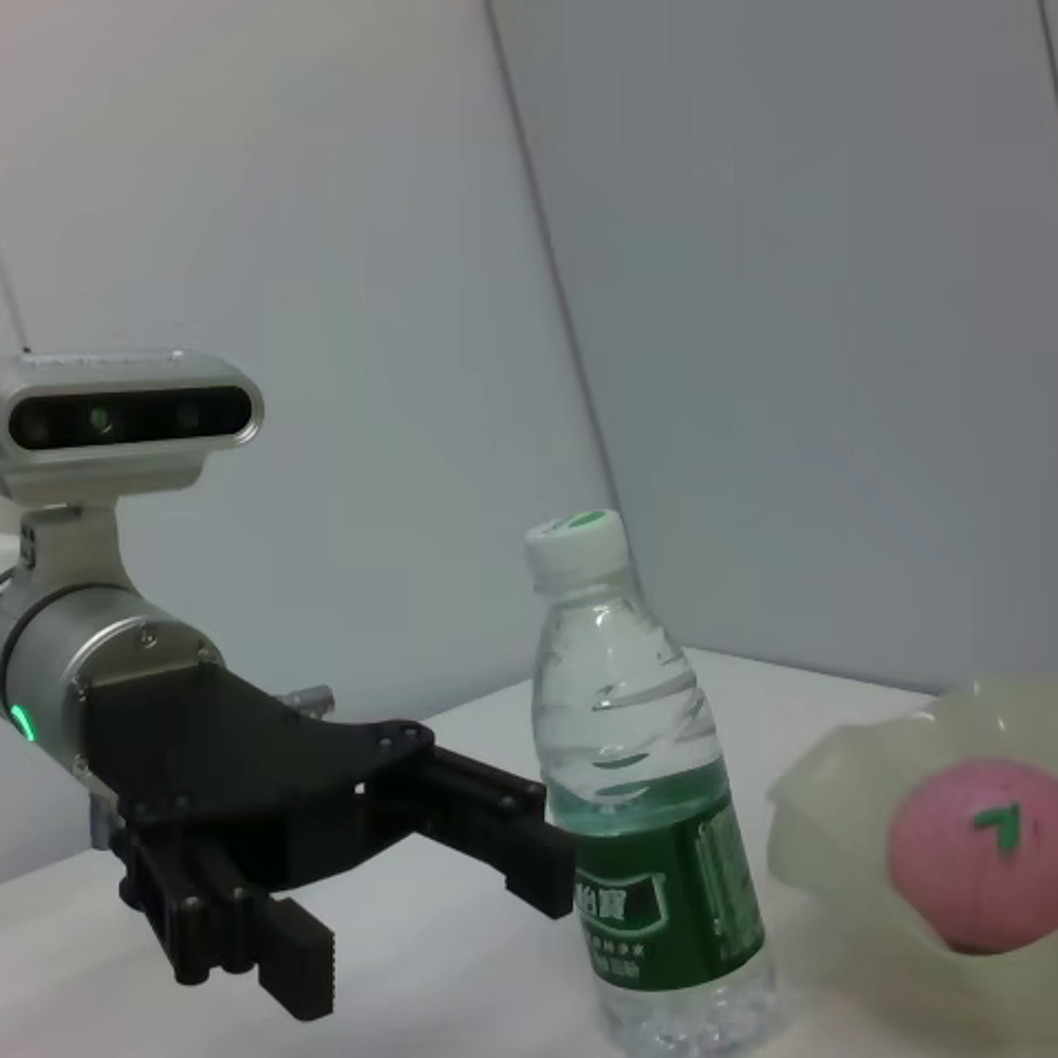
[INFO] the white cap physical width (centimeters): 3
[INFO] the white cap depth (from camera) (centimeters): 42
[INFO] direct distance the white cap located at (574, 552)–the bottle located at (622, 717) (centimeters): 5
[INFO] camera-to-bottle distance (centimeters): 42
